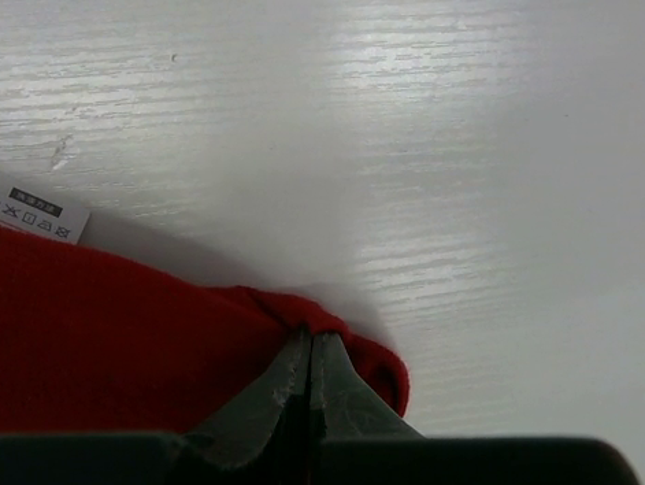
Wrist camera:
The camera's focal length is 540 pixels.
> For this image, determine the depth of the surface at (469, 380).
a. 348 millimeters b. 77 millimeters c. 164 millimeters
c
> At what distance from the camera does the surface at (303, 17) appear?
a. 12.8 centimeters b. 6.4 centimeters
a
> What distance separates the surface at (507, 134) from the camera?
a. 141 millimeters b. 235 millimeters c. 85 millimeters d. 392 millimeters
a
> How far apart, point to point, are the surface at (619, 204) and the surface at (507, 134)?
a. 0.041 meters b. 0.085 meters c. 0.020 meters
a
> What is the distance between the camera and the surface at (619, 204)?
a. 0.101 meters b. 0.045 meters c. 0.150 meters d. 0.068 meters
c
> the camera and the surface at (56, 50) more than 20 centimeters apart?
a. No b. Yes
a
